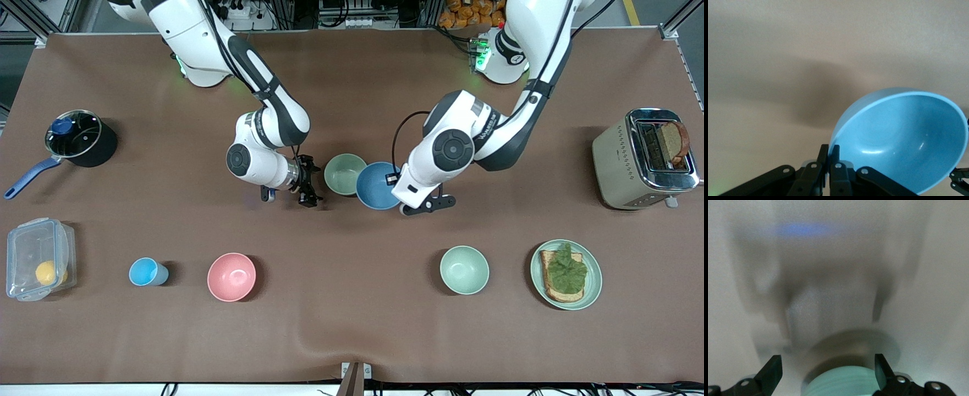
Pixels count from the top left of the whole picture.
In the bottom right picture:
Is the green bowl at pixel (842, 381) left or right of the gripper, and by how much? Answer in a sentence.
The lateral offset of the green bowl at pixel (842, 381) from the gripper fingertips is 14 millimetres right.

